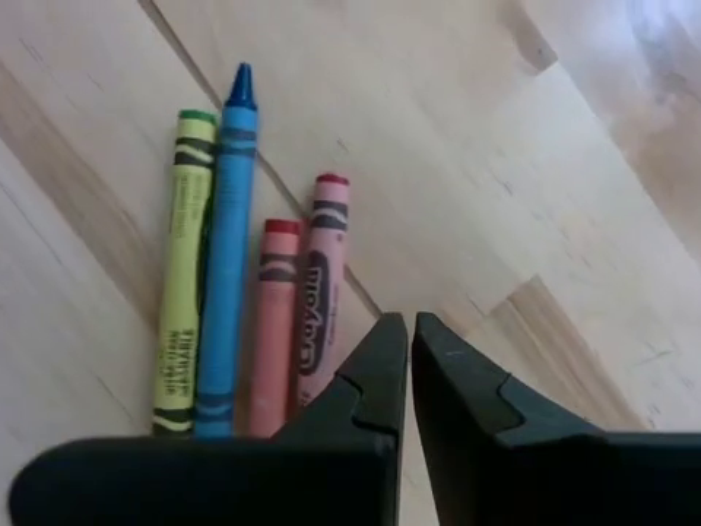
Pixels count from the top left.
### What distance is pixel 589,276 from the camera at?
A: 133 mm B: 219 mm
A

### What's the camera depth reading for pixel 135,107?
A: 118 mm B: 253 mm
A

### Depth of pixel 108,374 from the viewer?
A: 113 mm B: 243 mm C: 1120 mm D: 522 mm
A

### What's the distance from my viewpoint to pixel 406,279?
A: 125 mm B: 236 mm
A

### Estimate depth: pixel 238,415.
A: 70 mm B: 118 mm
B

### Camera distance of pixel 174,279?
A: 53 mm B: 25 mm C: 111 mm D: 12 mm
C

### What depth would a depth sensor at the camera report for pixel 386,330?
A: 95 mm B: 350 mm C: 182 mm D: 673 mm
A

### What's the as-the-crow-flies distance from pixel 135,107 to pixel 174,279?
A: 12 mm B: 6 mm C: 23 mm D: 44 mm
D

